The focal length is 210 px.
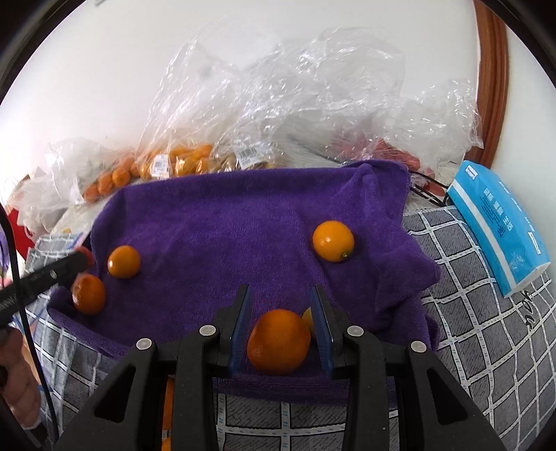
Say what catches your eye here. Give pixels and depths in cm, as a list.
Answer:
- orange (278, 342): 10.5 cm

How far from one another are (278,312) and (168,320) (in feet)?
0.312

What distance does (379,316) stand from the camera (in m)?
0.130

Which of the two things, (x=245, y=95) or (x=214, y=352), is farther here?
(x=245, y=95)

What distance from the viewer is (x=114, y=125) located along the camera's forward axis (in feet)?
1.044

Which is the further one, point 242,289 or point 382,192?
point 382,192

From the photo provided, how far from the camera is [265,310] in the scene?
0.485ft

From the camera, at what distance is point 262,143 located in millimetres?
247

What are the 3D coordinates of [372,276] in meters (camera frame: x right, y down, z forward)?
(0.071, 0.032, 0.156)

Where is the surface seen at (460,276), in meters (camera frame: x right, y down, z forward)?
(0.164, 0.037, 0.144)

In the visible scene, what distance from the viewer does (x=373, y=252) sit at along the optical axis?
161mm

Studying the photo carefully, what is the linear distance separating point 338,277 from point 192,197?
0.189 metres

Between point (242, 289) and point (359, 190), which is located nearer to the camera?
point (242, 289)

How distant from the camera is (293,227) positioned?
0.201 metres

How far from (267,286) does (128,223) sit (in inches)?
8.21

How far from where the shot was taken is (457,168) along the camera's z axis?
29.8 cm

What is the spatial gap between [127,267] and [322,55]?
0.292 m

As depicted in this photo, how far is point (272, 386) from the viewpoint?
8.7 centimetres
